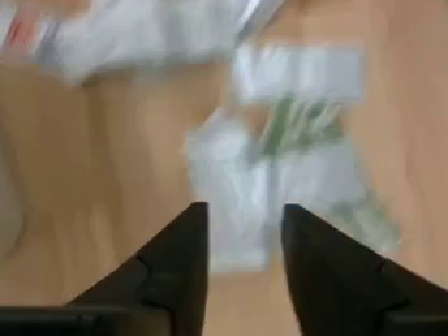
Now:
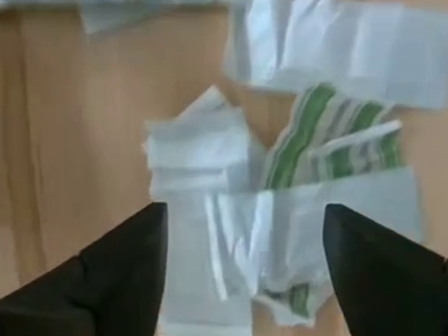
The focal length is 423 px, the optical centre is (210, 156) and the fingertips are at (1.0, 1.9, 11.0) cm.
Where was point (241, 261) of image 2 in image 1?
[248, 211]
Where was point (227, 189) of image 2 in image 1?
[235, 169]
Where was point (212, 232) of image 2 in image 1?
[228, 195]
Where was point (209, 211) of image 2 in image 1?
[225, 183]
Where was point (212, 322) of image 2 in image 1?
[236, 253]
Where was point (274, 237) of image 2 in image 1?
[267, 194]
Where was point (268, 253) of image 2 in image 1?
[265, 204]
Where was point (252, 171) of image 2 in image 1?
[249, 154]
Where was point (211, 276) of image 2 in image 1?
[231, 223]
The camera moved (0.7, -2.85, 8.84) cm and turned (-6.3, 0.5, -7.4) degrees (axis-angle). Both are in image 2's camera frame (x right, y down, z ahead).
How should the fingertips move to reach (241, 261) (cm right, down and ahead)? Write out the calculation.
Same point in image 1: (248, 211)
Lens distortion: small
Without the rotation = (248, 211) rotated by (6.3, -0.5, 7.4) degrees = (240, 168)
Disparity in y = 168 - 261 = -93 px
Pixels from centre = 168 - 156 = 12 px
Depth = (focal length * move down - pixels from centre * move ahead) / disparity = (423 * (-2.85) - 12 * 8.84) / (-93) = (-1205.55 - 106.08) / (-93) = -1311.63 / (-93) = 14.1 cm
Right of the camera = (x - centre x) * depth / focal length = (241 - 210) * 14.1 / 423 = 1.0 cm
Down from the camera = (y - centre y) * depth / focal length = (261 - 156) * 14.1 / 423 = 3.5 cm
From the fingertips = (right, down, depth) - fingertips = (1.0, 3.5, 14.1) - (1.0, 1.9, 11.0) = (0.0, 1.6, 3.1) cm
Between the fingers? no
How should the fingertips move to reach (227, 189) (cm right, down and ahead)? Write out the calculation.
Same point in image 1: (235, 169)
Lens distortion: small
Without the rotation = (235, 169) rotated by (6.3, -0.5, 7.4) degrees = (232, 125)
Disparity in y = 125 - 189 = -64 px
Pixels from centre = 125 - 156 = -31 px
Depth = (focal length * move down - pixels from centre * move ahead) / disparity = (423 * (-2.85) - (-31) * 8.84) / (-64) = (-1205.55 - (-274.04)) / (-64) = -931.51 / (-64) = 14.6 cm
Right of the camera = (x - centre x) * depth / focal length = (227 - 210) * 14.6 / 423 = 0.6 cm
Down from the camera = (y - centre y) * depth / focal length = (189 - 156) * 14.6 / 423 = 1.1 cm
From the fingertips = (right, down, depth) - fingertips = (0.6, 1.1, 14.6) - (1.0, 1.9, 11.0) = (-0.4, -0.8, 3.6) cm
Between the fingers? no
